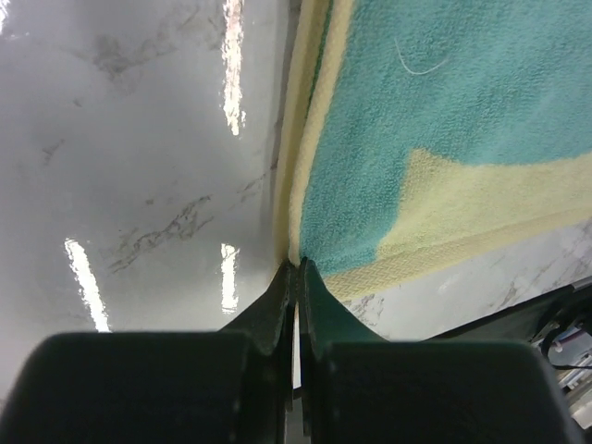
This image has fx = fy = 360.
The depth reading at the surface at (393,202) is 15.4 cm.
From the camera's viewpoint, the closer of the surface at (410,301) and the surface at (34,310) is the surface at (34,310).
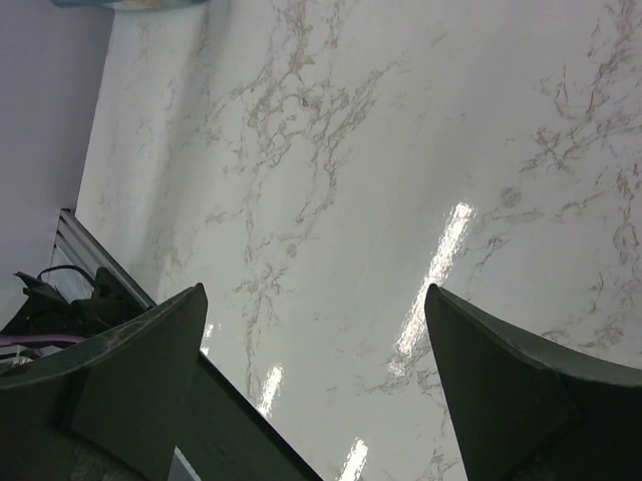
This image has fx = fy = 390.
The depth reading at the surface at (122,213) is 58.7 cm.
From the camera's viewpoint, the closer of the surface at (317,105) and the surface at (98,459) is the surface at (98,459).
